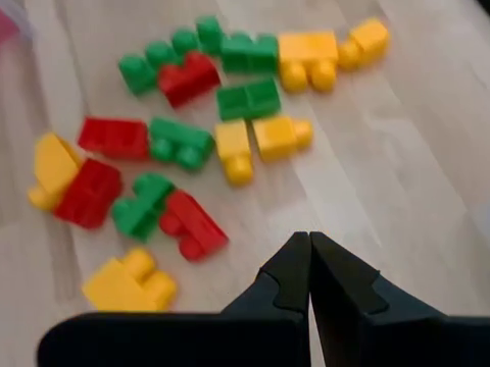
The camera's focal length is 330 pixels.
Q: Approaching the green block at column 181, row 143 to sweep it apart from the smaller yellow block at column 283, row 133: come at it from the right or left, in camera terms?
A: right
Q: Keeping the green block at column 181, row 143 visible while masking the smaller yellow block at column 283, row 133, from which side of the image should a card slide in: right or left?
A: right
